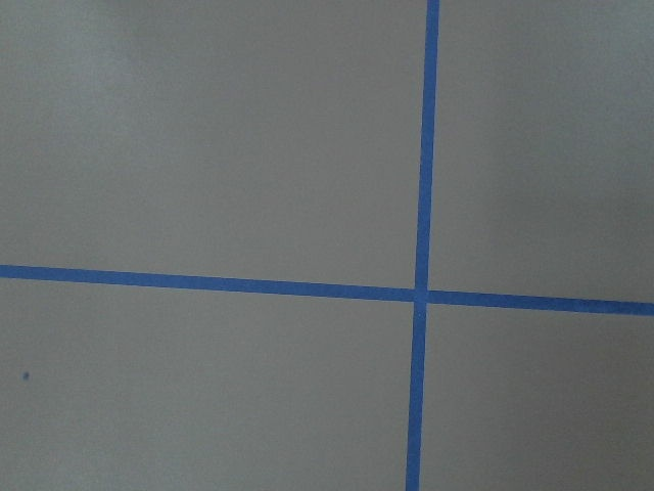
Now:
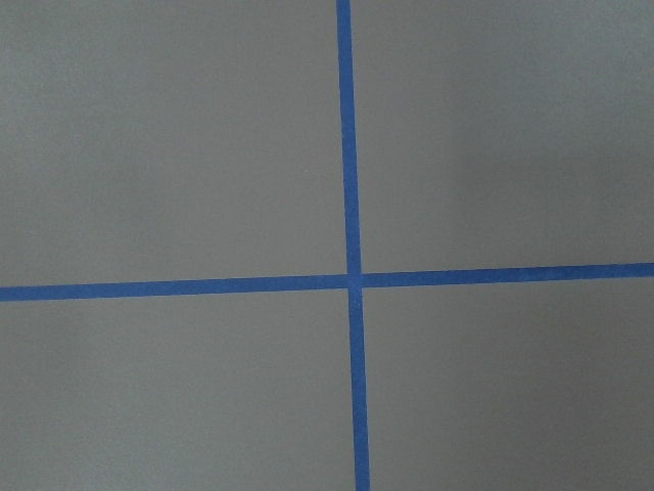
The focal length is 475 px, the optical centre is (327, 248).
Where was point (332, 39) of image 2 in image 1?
[419, 73]
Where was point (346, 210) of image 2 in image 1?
[419, 230]
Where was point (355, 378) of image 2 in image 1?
[413, 387]
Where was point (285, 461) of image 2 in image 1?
[341, 458]
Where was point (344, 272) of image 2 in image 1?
[412, 287]
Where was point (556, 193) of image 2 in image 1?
[614, 233]
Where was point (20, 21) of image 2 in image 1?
[137, 32]
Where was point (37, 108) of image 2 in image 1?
[144, 111]
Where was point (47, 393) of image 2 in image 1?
[127, 372]
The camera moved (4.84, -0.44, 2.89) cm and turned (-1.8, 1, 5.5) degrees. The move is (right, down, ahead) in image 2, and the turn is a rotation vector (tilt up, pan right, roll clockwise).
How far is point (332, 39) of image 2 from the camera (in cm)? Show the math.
Same point in image 1: (419, 73)
Lens distortion: small
Corrected for the turn = (419, 73) rotated by (1.8, -1, -5.5) degrees = (393, 49)
Parallax in x = 393 − 332 = 61 px
Pixels from centre = 393 − 327 = 66 px
Depth = (focal length × move right − pixels from centre × move ahead) / parallax = (475 × 4.84 − 66 × 2.89) / 61 = (2299 − 190.74) / 61 = 2108.26 / 61 = 34.6 cm
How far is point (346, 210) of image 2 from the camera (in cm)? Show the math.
Same point in image 1: (419, 230)
Lens distortion: small
Corrected for the turn = (419, 230) rotated by (1.8, -1, -5.5) degrees = (408, 207)
Parallax in x = 408 − 346 = 62 px
Pixels from centre = 408 − 327 = 81 px
Depth = (focal length × move right − pixels from centre × move ahead) / parallax = (475 × 4.84 − 81 × 2.89) / 62 = (2299 − 234.09) / 62 = 2064.91 / 62 = 33.3 cm
